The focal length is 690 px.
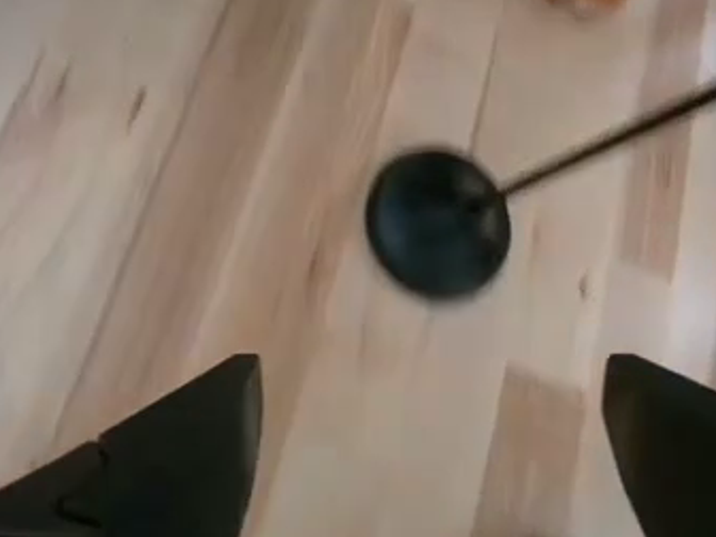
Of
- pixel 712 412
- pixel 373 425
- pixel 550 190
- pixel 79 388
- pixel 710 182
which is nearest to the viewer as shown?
pixel 712 412

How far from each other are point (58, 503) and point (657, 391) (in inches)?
2.84

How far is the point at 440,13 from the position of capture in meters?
0.347

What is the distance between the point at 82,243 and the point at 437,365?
0.143m

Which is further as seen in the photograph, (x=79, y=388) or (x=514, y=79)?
(x=514, y=79)

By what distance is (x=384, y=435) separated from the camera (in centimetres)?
26.2

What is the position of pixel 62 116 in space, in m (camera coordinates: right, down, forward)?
(-0.104, -0.054, 0.246)

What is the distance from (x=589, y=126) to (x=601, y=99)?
2.3 centimetres

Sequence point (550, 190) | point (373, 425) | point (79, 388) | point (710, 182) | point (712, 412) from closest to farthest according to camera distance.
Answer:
1. point (712, 412)
2. point (79, 388)
3. point (373, 425)
4. point (550, 190)
5. point (710, 182)

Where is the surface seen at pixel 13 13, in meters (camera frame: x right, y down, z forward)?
(-0.124, -0.092, 0.250)

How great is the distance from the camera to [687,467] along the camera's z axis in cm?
8.2

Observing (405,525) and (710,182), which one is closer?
(405,525)

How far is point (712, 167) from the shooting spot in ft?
1.349

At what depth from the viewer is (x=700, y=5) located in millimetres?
436

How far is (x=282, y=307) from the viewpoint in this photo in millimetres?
260

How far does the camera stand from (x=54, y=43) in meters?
0.253

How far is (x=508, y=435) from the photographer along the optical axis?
0.288 m

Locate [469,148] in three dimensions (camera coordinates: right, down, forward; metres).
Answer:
(0.054, -0.058, 0.329)

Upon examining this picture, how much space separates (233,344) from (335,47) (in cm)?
14.6

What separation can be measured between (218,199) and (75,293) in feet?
0.205

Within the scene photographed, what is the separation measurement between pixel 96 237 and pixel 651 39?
1.126 feet

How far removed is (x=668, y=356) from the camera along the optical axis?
1.133 feet

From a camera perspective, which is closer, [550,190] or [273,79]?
[273,79]
